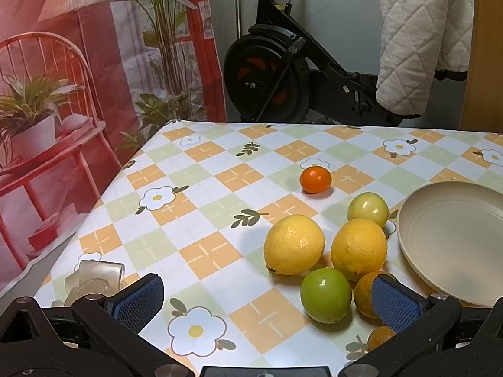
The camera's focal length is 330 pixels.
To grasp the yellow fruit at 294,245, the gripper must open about 58 mm.
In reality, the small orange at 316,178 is 42 mm wide.
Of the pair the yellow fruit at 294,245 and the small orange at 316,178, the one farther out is the small orange.
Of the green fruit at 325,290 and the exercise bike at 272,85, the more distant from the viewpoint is the exercise bike.
